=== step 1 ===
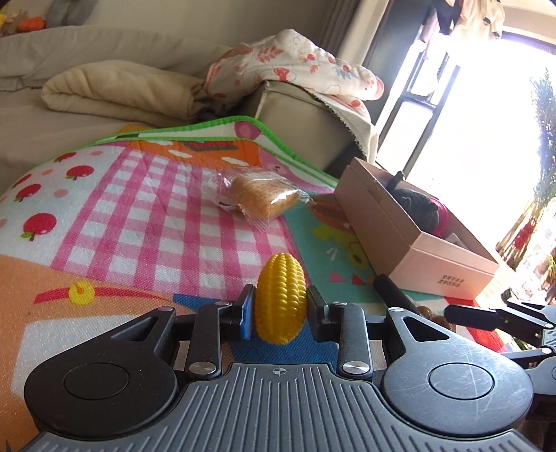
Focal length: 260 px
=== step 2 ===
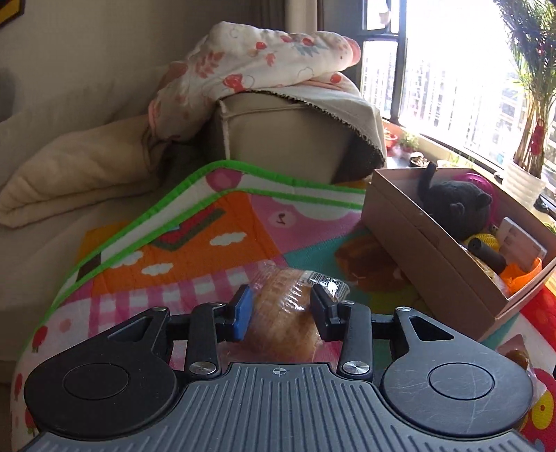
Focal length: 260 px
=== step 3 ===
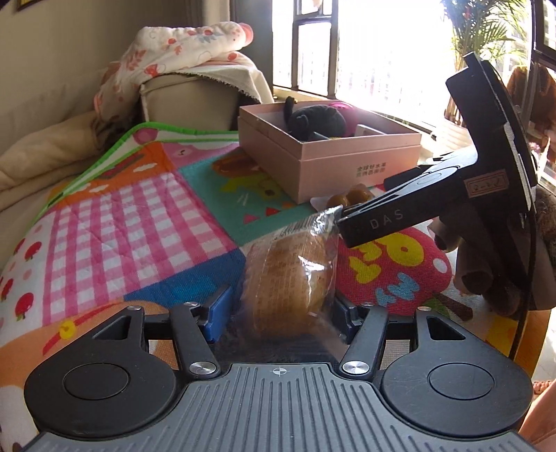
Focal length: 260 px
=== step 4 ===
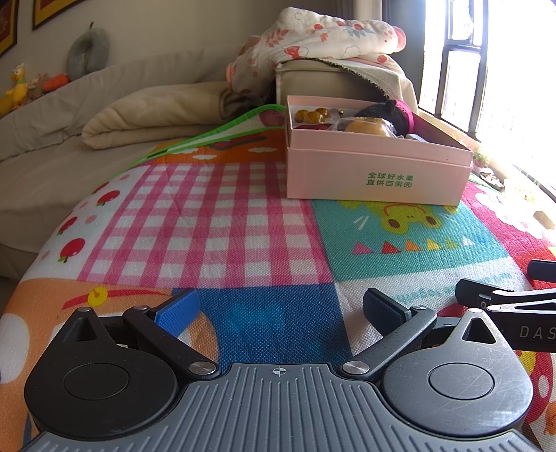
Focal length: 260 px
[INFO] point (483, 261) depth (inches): 7.0
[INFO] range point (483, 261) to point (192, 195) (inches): 11.3
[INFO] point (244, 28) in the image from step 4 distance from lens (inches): 36.4
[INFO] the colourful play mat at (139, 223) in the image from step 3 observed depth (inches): 9.8
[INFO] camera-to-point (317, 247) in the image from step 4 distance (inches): 7.7
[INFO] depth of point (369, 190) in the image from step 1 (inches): 12.0
